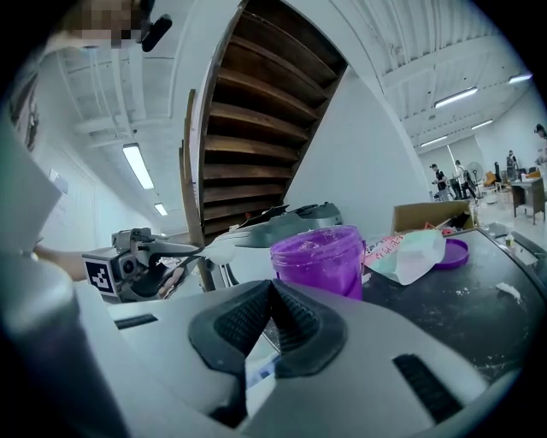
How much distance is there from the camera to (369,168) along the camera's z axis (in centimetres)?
107.7

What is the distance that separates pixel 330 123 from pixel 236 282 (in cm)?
175.9

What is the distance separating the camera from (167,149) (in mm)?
1356

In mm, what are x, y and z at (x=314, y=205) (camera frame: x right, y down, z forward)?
(427, -117, 1340)

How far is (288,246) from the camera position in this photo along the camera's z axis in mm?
289

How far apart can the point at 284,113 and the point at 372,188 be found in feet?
3.864

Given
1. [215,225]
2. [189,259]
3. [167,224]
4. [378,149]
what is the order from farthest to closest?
[167,224]
[215,225]
[378,149]
[189,259]

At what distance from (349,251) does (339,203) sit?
4.547 feet

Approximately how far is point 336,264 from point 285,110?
146.8cm

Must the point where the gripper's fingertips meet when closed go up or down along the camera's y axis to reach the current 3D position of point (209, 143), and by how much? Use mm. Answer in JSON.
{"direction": "up", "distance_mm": 671}

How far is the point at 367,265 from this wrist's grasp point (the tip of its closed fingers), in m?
0.347

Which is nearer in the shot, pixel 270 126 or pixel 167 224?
pixel 270 126

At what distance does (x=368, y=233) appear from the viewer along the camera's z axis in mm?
1192

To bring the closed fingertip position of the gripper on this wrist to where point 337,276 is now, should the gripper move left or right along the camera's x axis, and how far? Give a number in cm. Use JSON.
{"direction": "right", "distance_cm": 9.4}

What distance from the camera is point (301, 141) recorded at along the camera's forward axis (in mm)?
1475

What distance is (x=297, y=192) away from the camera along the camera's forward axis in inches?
71.19

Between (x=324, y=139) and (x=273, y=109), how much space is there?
68.7 cm

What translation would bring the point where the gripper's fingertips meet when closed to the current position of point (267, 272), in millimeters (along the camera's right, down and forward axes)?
(-25, 176, 396)

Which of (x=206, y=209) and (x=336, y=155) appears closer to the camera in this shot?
(x=336, y=155)

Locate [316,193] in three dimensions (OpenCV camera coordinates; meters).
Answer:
(0.530, -0.291, 1.582)

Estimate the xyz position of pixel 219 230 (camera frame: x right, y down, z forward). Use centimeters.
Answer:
(-78.5, 19.6, 172.7)

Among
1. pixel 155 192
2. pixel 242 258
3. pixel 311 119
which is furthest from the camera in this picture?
pixel 155 192

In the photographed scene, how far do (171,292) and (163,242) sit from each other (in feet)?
0.253

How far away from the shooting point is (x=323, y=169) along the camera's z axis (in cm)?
144.7

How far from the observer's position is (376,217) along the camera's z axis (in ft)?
3.654

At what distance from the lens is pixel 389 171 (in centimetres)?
94.9
